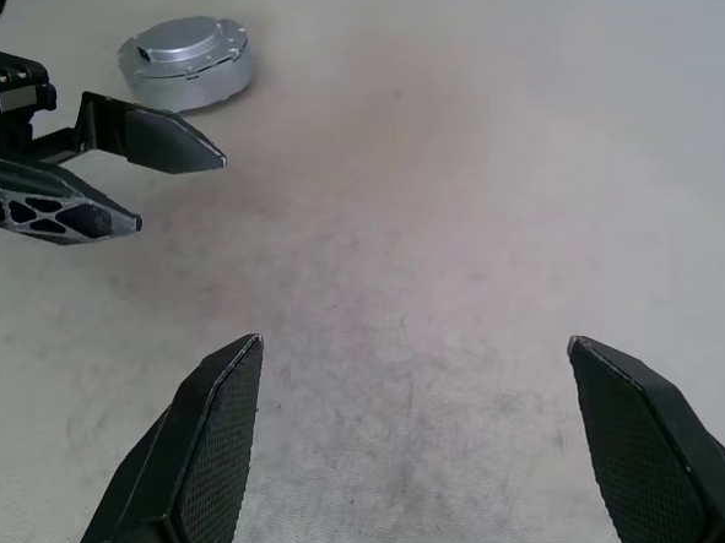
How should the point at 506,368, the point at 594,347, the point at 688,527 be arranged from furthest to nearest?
1. the point at 506,368
2. the point at 594,347
3. the point at 688,527

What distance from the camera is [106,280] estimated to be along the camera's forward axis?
233 mm

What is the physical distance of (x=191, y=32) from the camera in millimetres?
353

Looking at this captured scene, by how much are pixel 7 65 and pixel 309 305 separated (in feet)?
0.504

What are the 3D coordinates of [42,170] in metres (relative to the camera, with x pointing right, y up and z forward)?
(-0.099, 0.031, 0.149)

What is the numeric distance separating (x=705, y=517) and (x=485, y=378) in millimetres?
128

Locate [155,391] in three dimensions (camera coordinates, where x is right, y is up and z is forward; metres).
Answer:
(-0.083, -0.048, 0.192)

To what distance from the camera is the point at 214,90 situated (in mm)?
344

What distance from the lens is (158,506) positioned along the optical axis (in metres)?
0.061

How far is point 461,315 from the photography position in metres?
0.210

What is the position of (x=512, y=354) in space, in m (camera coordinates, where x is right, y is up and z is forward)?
(0.061, -0.034, 0.196)

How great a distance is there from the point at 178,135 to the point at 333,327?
0.360 feet

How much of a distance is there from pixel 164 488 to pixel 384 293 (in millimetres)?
163

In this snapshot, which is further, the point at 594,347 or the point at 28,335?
the point at 28,335

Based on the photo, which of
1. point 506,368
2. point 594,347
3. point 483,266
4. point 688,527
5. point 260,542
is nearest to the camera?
point 688,527

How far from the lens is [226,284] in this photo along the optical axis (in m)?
0.229

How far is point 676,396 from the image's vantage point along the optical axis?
7.6 cm

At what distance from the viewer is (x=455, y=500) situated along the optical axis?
0.157 m

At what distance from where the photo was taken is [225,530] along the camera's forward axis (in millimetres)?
75

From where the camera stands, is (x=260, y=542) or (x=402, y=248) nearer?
(x=260, y=542)

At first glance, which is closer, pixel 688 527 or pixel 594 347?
pixel 688 527

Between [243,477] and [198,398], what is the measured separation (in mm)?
20

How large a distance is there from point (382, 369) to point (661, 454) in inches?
5.06
